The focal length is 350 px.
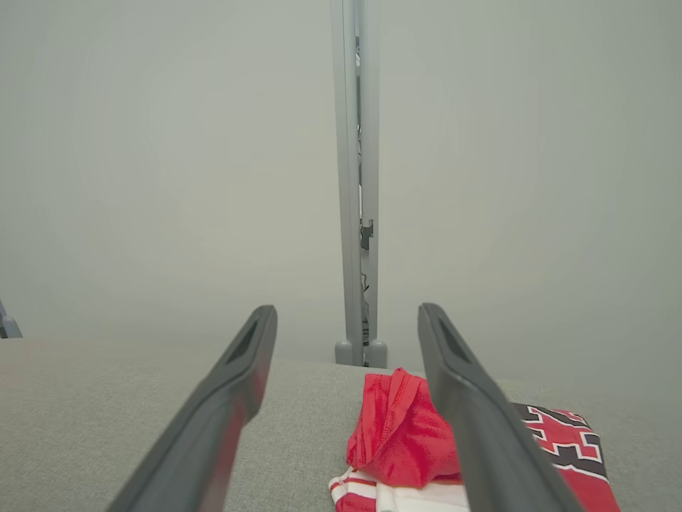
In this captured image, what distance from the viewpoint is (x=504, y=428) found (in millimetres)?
66

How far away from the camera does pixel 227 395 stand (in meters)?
0.076

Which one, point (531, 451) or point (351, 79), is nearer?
point (531, 451)

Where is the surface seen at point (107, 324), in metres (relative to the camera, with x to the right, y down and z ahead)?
(-0.593, 0.175, 0.892)

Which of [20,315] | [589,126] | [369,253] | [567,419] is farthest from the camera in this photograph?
[20,315]

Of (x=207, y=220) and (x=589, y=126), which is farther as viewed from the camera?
(x=207, y=220)

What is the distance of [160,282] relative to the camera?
815 mm

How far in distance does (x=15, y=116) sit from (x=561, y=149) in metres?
1.092

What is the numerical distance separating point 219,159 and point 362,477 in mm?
607

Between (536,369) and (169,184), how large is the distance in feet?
2.733

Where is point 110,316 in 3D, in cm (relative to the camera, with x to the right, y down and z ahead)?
(-57.8, 15.1, 88.0)

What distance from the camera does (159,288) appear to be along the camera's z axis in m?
0.821

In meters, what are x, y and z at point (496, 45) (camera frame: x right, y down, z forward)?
(0.242, -0.327, 0.538)

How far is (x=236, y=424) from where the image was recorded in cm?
7.7

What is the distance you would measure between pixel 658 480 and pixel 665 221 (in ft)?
1.451

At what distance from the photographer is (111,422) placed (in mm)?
363

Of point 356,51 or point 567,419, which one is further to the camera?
point 356,51

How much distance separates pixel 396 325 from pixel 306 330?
0.197 metres

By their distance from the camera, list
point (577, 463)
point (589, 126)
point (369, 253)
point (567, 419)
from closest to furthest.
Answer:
1. point (577, 463)
2. point (567, 419)
3. point (589, 126)
4. point (369, 253)

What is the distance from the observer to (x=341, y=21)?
57.7 centimetres

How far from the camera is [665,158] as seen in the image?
52.7 cm

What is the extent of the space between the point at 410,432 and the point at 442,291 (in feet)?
1.380

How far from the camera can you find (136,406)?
1.271 ft
